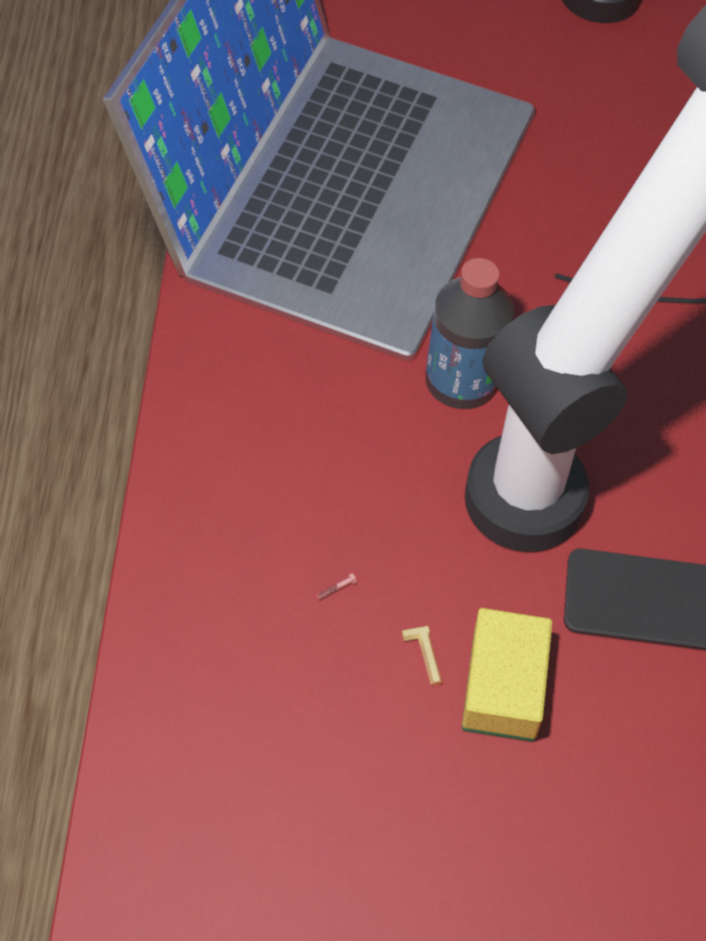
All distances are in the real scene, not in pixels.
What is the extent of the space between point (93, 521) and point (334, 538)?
92.8 centimetres

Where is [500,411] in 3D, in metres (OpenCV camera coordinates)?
(0.127, -0.051, 1.501)

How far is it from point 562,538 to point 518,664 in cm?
14.0

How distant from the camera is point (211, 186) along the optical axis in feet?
5.125

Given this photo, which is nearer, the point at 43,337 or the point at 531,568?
the point at 531,568

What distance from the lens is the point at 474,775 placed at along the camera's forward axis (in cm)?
132.0

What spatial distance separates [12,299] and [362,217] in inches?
40.05

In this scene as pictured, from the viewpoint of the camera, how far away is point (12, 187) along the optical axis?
102.15 inches

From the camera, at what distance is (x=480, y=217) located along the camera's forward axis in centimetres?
160.1

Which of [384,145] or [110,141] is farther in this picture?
[110,141]

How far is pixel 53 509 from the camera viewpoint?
2.301 m

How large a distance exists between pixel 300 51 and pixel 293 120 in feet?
0.232

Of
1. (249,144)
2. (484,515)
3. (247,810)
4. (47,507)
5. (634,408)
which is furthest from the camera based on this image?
(47,507)

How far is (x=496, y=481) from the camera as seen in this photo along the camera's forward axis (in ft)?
4.630

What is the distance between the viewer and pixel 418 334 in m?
1.525

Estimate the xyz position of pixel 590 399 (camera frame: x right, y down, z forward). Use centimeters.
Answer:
(17.2, -5.2, 126.3)

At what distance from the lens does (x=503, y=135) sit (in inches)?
65.24
